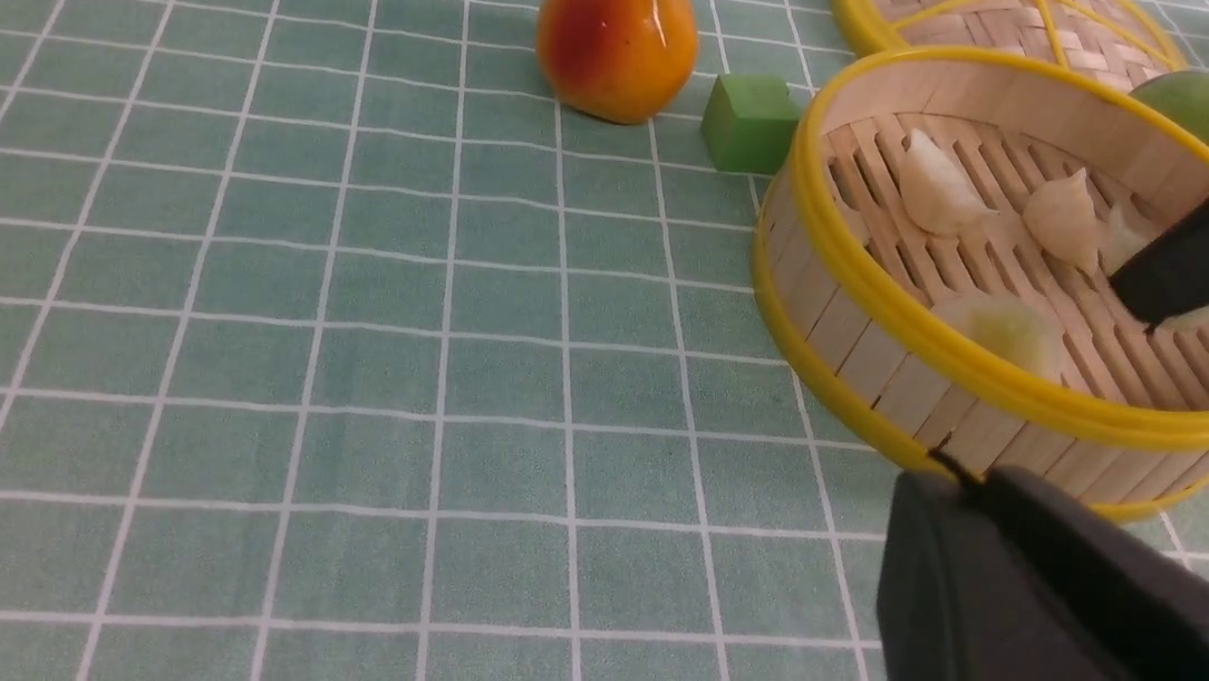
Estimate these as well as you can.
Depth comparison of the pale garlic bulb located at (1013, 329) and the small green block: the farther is the small green block.
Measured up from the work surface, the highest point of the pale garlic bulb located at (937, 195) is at 4.8 centimetres.
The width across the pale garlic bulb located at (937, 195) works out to 2.9 centimetres.
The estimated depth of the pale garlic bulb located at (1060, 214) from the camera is 44.6 centimetres.
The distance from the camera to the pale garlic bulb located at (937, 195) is 43.7 centimetres.
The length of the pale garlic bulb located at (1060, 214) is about 3.9 centimetres.
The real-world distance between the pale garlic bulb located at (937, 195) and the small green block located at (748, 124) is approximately 9.1 centimetres.
